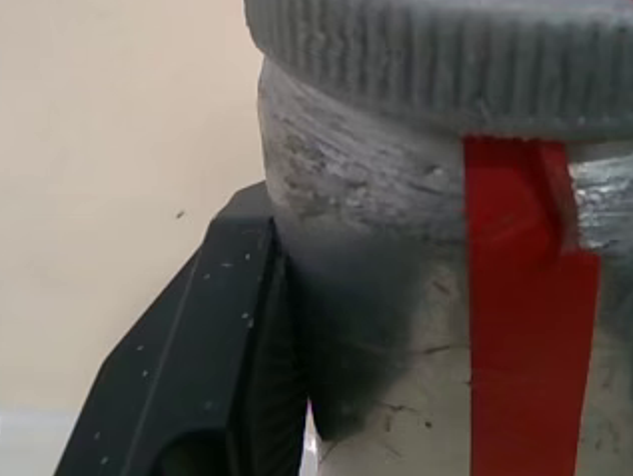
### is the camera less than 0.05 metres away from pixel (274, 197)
No

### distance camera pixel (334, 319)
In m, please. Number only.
0.072

